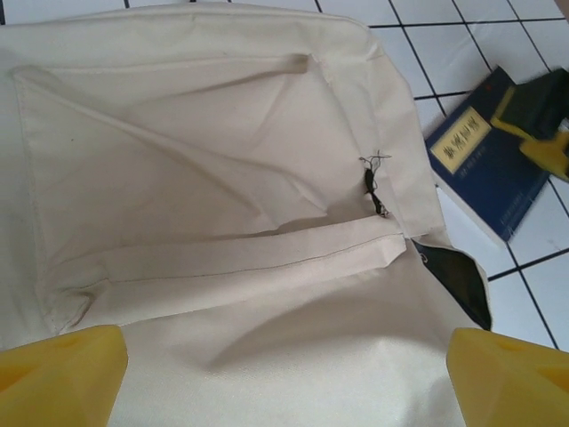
> Does the TCP fall short of the navy book seen at (484, 165) after 17 in along its heading? (yes/no)
No.
> For alignment with the navy book seen at (484, 165), what lateral step should the arm take? Round it. Tell me briefly.
Roughly 8 in to the right.
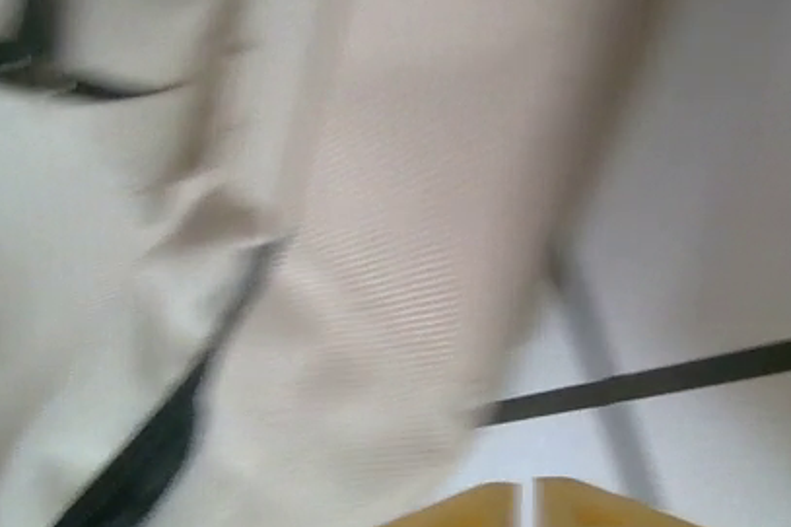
> Does the TCP fall short of the student bag seen at (378, 210) after 1 in along its heading? (yes/no)
Yes.
> For alignment with the student bag seen at (378, 210), what lateral step should the arm take? Round it. Tell me briefly.
Roughly 1 in to the left.
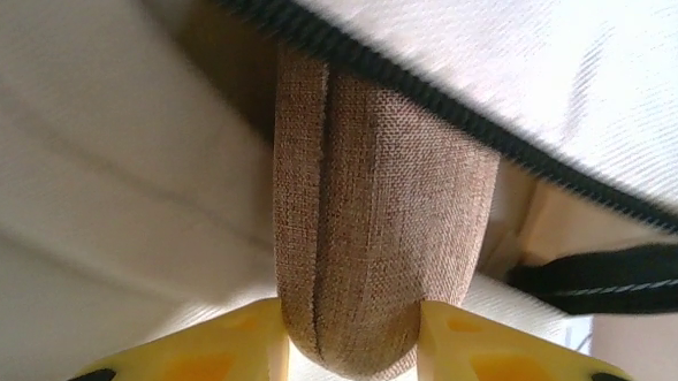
> Does the TCP fall short of the black strap after 2 in along its heading? (yes/no)
No.
